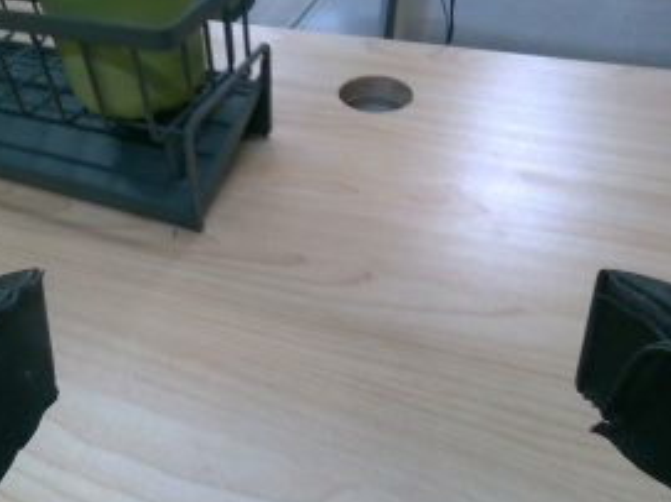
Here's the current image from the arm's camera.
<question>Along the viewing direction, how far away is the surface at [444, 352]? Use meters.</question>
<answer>0.224 m.</answer>
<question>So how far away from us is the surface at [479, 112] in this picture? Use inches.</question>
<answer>14.0 in.</answer>
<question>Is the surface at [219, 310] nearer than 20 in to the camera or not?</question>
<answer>Yes.</answer>
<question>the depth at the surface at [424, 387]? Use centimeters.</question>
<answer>21.2 cm.</answer>
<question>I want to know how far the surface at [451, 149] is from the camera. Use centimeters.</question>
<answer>32.5 cm.</answer>
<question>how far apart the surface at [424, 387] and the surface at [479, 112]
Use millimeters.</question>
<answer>208 mm.</answer>
